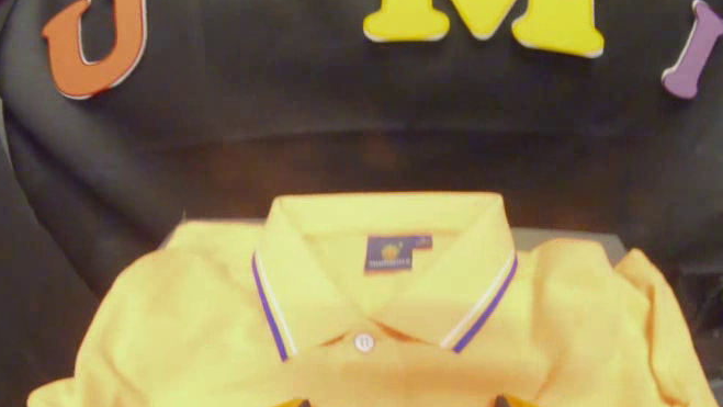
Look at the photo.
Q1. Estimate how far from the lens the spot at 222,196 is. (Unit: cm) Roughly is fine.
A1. 67 cm

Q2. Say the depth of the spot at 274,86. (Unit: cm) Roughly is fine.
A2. 52 cm

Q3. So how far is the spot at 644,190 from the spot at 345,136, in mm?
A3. 635 mm

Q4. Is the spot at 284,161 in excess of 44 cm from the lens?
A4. Yes

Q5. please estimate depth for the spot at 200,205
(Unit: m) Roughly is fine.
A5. 0.68 m

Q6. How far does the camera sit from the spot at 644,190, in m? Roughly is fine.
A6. 0.59 m

